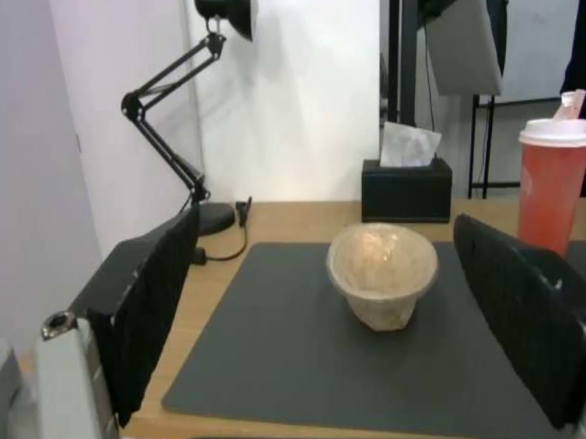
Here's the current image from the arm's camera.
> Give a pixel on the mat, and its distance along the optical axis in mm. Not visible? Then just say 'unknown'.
280,360, 418 millimeters
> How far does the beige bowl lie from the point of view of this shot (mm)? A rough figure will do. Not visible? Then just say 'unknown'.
516 millimeters.
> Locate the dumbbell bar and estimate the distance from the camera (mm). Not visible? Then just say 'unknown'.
unknown
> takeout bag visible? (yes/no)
No.
